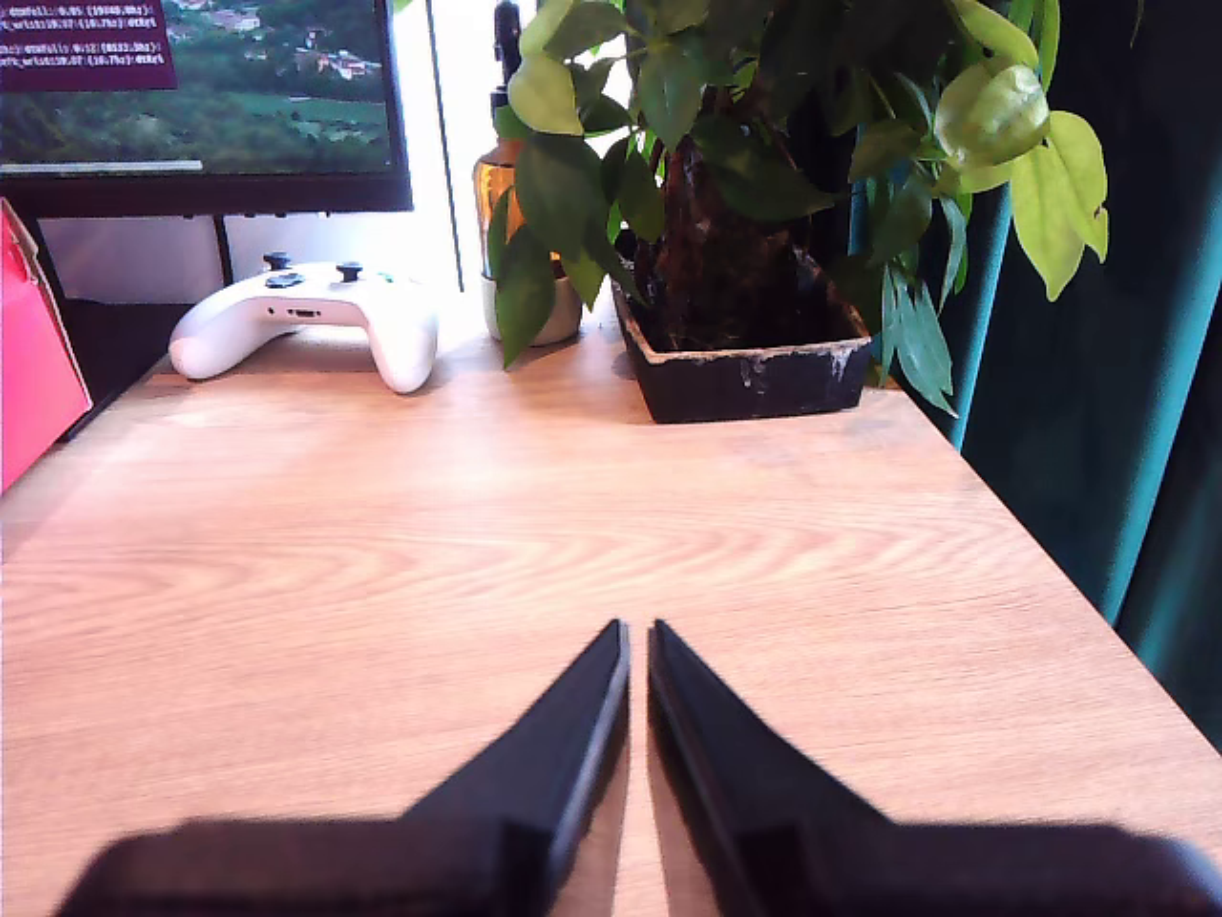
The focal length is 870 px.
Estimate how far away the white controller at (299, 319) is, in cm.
51.4
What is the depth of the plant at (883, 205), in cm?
43.6
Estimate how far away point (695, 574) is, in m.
0.360
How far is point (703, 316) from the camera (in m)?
0.515
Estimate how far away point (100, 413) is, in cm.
48.1
